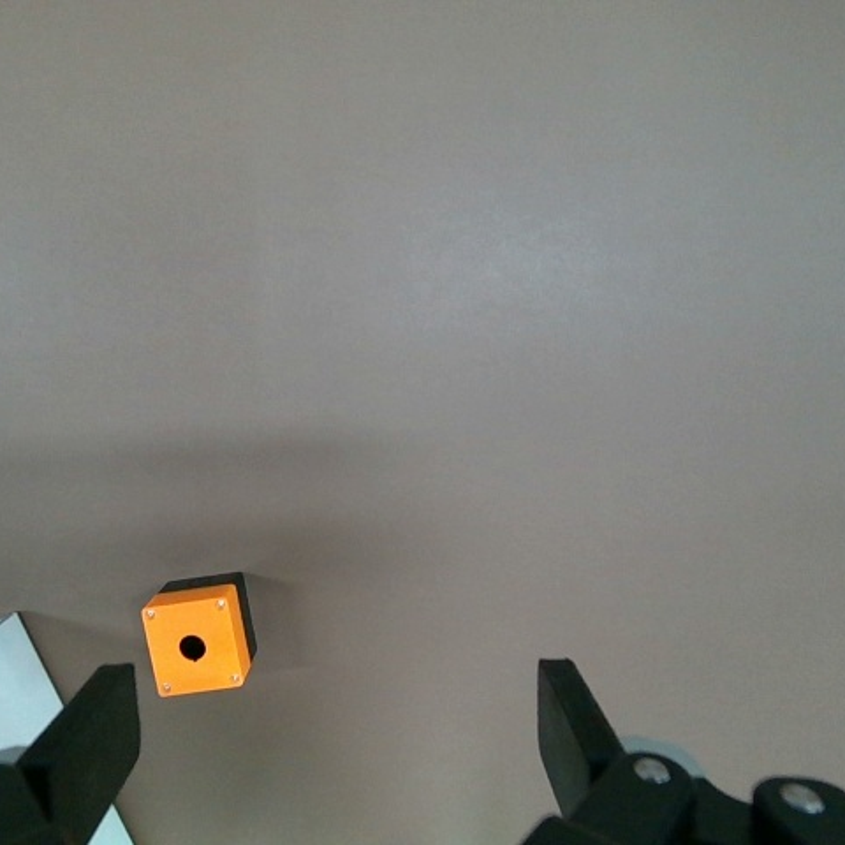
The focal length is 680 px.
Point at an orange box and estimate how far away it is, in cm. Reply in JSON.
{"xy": [196, 620], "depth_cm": 55.0}
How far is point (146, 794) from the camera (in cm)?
63.8
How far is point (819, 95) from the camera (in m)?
0.548
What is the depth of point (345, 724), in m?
0.626
